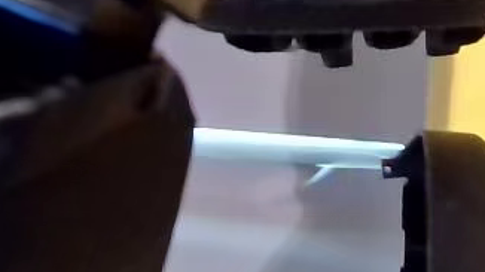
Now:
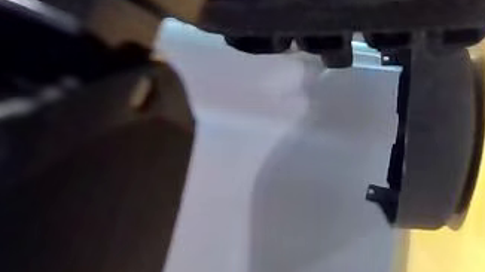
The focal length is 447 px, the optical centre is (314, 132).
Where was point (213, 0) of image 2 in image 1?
on the gripper
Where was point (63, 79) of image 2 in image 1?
on the gripper
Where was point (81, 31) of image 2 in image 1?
on the gripper
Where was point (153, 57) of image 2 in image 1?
on the gripper
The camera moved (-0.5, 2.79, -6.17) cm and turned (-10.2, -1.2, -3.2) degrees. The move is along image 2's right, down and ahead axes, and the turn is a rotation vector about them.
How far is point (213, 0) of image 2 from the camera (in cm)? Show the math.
Match in image 1: it moves with the camera, so can't triangulate
Depth by eye: about 7.0 cm
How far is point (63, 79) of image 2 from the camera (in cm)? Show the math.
Match in image 1: it moves with the camera, so can't triangulate
Depth by eye: about 5.0 cm
